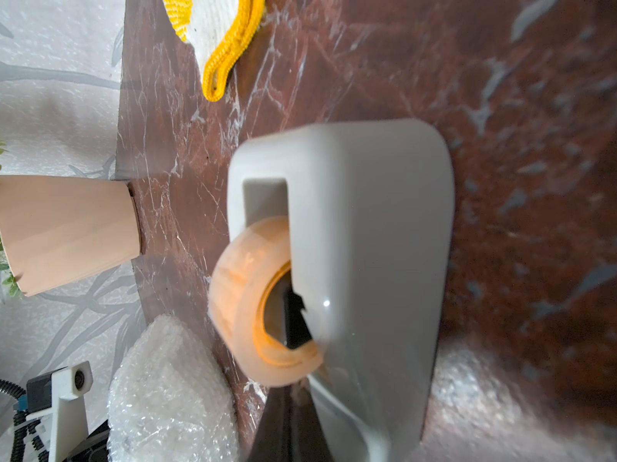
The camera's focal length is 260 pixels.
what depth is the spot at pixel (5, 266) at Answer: 37.2 centimetres
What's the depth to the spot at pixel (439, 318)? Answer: 9.2 centimetres
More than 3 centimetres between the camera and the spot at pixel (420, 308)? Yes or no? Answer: Yes
